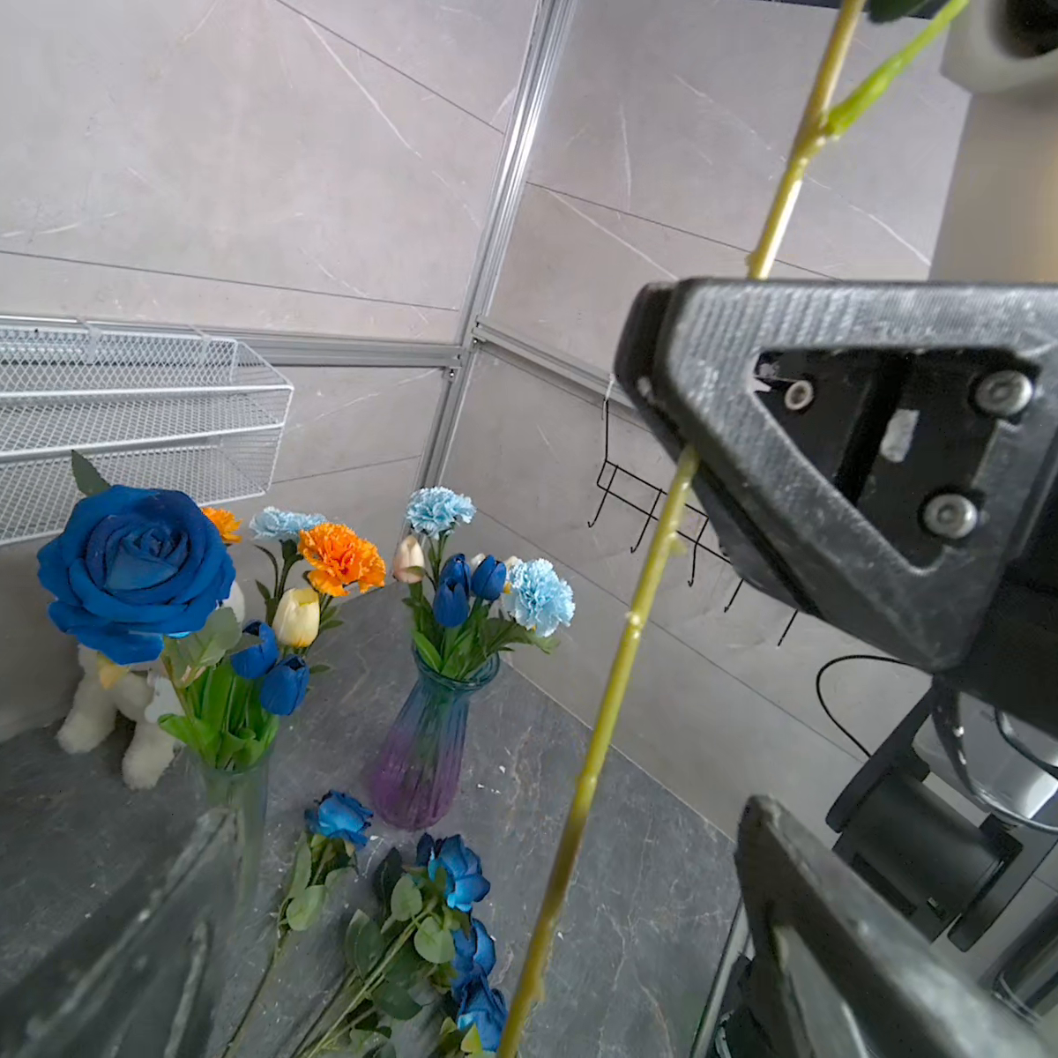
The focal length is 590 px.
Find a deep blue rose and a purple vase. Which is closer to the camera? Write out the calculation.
Deep blue rose: pixel (134, 570), depth: about 23.8 cm
Purple vase: pixel (416, 773), depth: about 68.1 cm
Compare the depths: 23.8 < 68.1
Closer: deep blue rose
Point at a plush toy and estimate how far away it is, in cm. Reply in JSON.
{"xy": [134, 692], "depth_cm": 62.0}
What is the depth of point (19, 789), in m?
0.598
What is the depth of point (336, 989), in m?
0.538
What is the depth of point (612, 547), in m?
0.929
